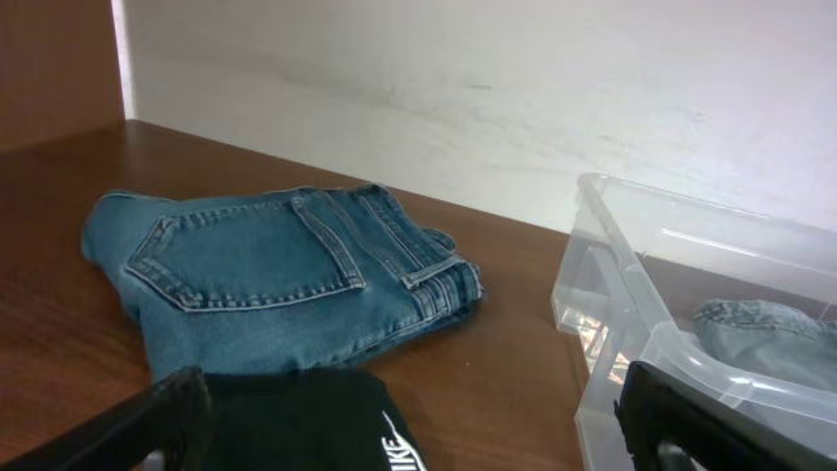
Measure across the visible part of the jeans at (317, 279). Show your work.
Real size ~ 28.0 cm
Endpoints: (114, 285), (477, 276)
Size in pixels = sqrt((477 - 114)**2 + (285 - 276)**2) = 363 px
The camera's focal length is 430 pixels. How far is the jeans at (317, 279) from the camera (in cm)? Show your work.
Depth = focal length * real size / size in pixels = 430 * 28.0 / 363 = 33.2 cm
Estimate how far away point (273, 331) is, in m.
0.28
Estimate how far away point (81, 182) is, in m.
0.49
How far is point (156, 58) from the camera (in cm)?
62.5
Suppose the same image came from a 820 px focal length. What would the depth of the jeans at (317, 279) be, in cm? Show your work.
Depth = focal length * real size / size in pixels = 820 * 28.0 / 363 = 63.3 cm
